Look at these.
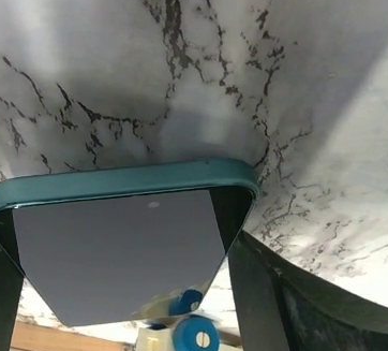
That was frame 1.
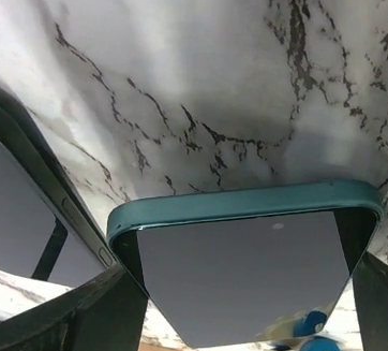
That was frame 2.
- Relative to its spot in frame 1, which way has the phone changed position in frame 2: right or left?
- Right
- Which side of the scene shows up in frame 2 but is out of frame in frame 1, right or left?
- Left
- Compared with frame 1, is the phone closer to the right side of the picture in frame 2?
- Yes
